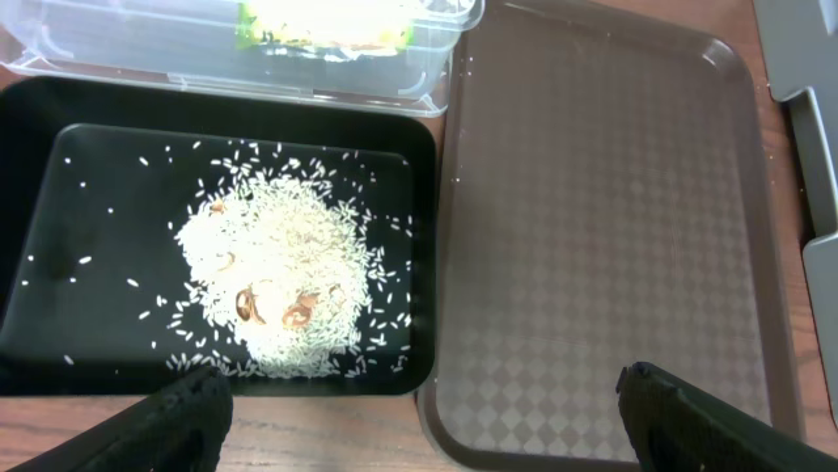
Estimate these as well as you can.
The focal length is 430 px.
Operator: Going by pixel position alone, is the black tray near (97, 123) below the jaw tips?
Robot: No.
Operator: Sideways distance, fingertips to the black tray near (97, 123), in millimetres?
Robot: 227 millimetres left.
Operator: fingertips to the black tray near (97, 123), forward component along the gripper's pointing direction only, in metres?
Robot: 0.227 metres.
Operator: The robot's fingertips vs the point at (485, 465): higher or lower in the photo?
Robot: Higher.
